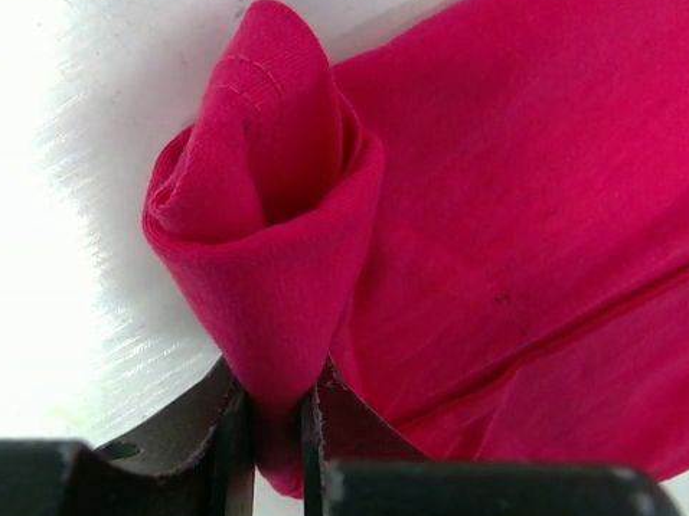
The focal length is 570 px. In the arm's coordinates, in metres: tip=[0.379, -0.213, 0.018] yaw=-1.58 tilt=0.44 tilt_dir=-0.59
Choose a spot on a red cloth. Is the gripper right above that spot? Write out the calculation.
Red cloth: pixel (505, 212)
Where the gripper would land: (279, 336)
Error right in the picture ≈ 0.062 m
Error up in the picture ≈ 0.032 m
Picture right, in the arm's axes = (cos(yaw), sin(yaw)) = (cos(-1.58), sin(-1.58)) = (-0.009, -1.000)
Picture up, in the arm's axes = (-sin(yaw), cos(yaw)) = (1.000, -0.009)
Move = error right × picture right + error up × picture up = 0.062 × (-0.009, -1.000) + 0.032 × (1.000, -0.009) = (0.031, -0.062) m
Target = tip + move = (0.379, -0.213) + (0.031, -0.062) = (0.410, -0.275) m
Length of the move = √(0.031² + (-0.062)²) = 0.069 m
Lined up (within 0.02 m)? 0.069 ≥ 0.02, so no
